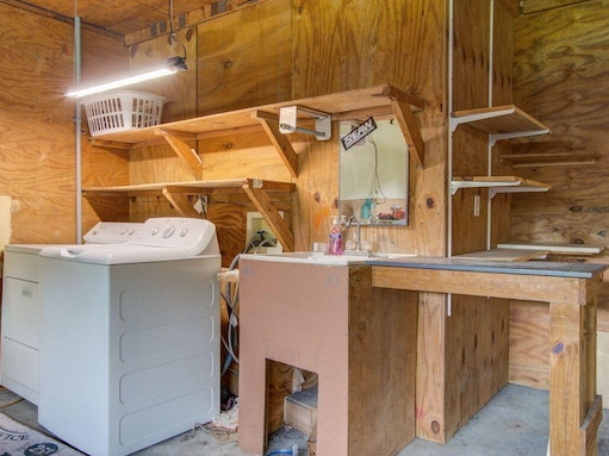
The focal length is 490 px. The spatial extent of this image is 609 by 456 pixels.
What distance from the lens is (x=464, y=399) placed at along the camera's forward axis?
99.0 inches

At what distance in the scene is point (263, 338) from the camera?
2210 mm

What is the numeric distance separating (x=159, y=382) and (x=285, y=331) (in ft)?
2.28

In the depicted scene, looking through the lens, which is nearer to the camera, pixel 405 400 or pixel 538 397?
pixel 405 400

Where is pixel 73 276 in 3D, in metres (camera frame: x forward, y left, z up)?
(2.28, 1.07, -0.23)

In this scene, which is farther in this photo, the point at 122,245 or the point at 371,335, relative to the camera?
the point at 122,245

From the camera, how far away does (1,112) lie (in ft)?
10.1

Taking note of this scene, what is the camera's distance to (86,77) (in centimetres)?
350

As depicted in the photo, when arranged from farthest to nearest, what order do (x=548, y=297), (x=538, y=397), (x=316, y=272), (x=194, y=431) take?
(x=538, y=397), (x=194, y=431), (x=316, y=272), (x=548, y=297)

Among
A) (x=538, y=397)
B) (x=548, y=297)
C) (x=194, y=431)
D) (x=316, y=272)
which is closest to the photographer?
(x=548, y=297)

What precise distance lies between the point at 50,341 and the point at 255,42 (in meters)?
2.05

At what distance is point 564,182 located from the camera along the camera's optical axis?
3.00 m

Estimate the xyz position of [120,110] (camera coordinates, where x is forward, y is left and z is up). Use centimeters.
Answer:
(316, 117, 75)

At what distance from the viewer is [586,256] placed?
2930 mm

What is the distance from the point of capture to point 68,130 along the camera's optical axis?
11.2 ft

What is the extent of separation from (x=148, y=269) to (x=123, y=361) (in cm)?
42

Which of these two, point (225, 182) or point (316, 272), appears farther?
point (225, 182)

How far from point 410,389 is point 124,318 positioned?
1.36 metres

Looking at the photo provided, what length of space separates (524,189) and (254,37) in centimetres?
185

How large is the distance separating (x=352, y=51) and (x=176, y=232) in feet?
4.42

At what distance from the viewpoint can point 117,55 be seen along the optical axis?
3.70 m

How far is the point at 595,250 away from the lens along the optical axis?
8.64 ft

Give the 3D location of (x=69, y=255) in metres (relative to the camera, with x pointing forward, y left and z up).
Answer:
(2.31, 1.10, -0.13)
